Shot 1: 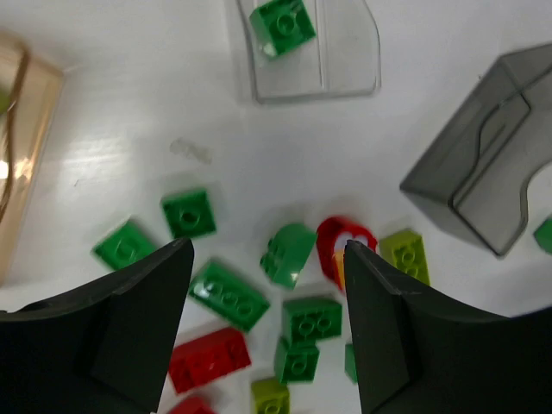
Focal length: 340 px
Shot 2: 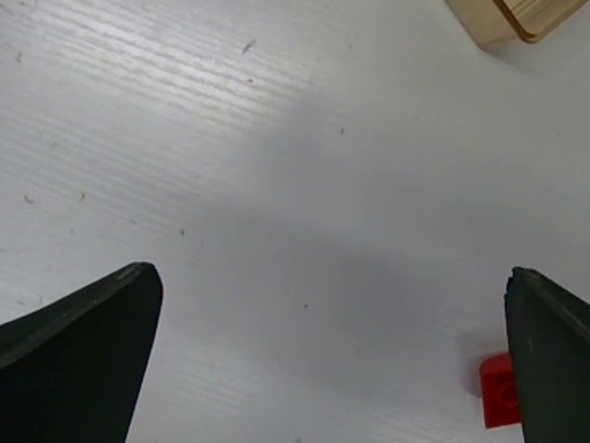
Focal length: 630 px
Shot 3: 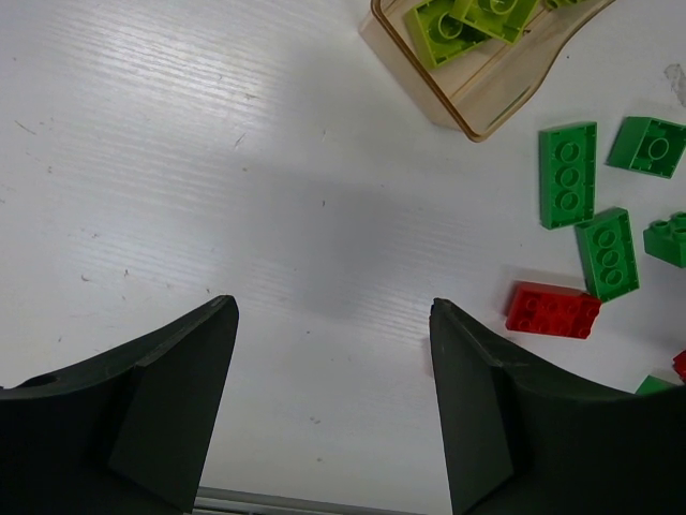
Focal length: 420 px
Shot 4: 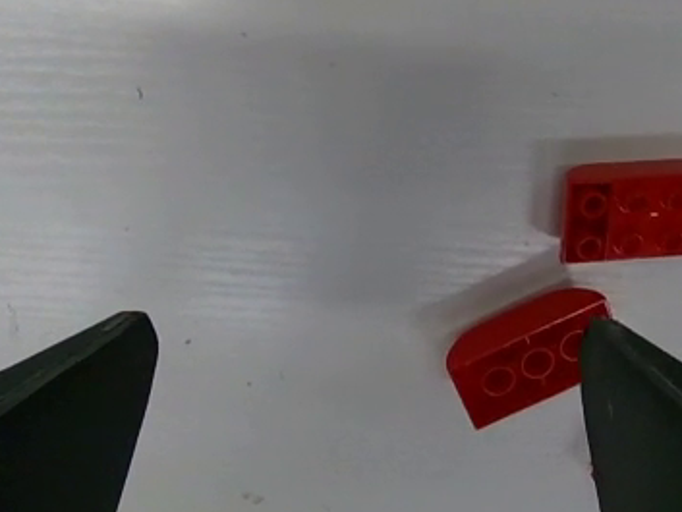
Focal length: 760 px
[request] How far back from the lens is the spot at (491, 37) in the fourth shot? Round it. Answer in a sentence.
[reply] Seen from the camera, the spot at (491, 37) in the fourth shot lies at a depth of 25 cm.
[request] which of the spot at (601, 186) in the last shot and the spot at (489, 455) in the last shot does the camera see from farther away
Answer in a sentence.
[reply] Depth comparison of the spot at (601, 186) in the last shot and the spot at (489, 455) in the last shot: the farther is the spot at (489, 455) in the last shot.
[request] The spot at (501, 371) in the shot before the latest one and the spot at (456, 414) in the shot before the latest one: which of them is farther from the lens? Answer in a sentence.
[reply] Of the pair the spot at (501, 371) in the shot before the latest one and the spot at (456, 414) in the shot before the latest one, the one farther out is the spot at (456, 414) in the shot before the latest one.
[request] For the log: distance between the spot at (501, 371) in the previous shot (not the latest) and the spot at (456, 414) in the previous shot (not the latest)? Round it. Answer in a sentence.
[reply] Measured in 3D, the distance from the spot at (501, 371) in the previous shot (not the latest) to the spot at (456, 414) in the previous shot (not the latest) is 3 cm.
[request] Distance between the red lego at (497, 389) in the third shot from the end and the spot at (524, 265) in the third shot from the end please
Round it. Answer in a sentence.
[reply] The actual distance between the red lego at (497, 389) in the third shot from the end and the spot at (524, 265) in the third shot from the end is close to 7 cm.
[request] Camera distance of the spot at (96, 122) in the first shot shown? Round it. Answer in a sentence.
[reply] Looking through the camera, the spot at (96, 122) in the first shot shown is about 22 cm away.
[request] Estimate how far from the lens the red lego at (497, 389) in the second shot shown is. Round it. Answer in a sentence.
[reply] Seen from the camera, the red lego at (497, 389) in the second shot shown lies at a depth of 32 cm.
